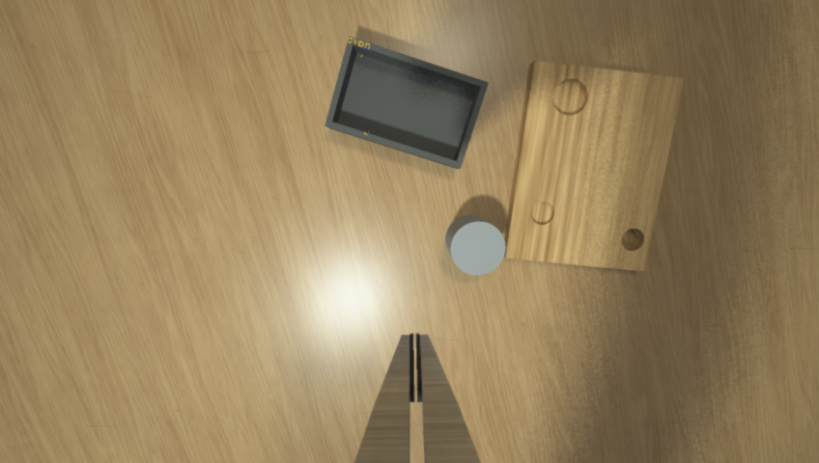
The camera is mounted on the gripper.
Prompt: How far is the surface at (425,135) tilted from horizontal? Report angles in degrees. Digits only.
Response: 0

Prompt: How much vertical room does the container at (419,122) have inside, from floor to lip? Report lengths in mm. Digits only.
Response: 22

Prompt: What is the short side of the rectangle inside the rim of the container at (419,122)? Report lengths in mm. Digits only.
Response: 54

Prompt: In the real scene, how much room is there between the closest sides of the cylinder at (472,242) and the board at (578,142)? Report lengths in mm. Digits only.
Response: 8

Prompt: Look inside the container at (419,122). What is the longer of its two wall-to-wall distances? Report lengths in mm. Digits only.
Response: 93

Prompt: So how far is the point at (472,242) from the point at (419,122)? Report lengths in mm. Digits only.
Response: 101

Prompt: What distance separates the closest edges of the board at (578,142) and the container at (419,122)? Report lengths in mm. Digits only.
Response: 34

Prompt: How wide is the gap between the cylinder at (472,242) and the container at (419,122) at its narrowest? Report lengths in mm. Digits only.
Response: 38

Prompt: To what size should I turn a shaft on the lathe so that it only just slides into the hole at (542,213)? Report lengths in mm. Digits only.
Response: 18

